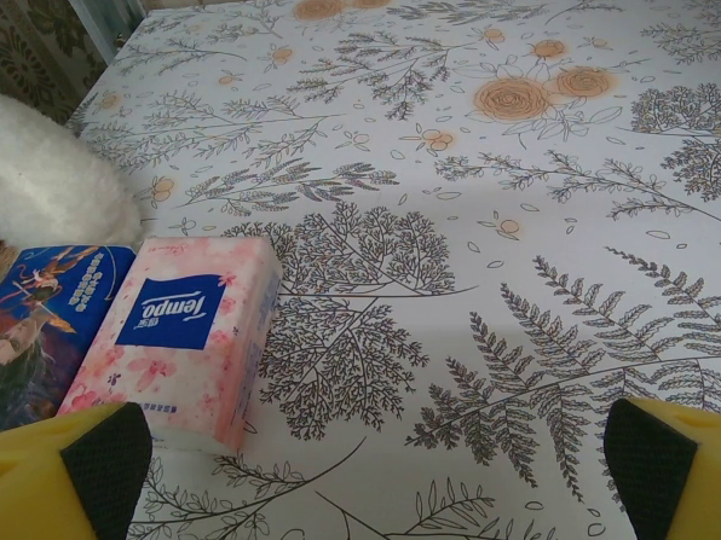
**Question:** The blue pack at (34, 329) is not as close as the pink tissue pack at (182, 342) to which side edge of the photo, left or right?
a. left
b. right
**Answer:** b

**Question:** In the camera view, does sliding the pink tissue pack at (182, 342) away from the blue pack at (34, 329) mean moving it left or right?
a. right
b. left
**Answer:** a

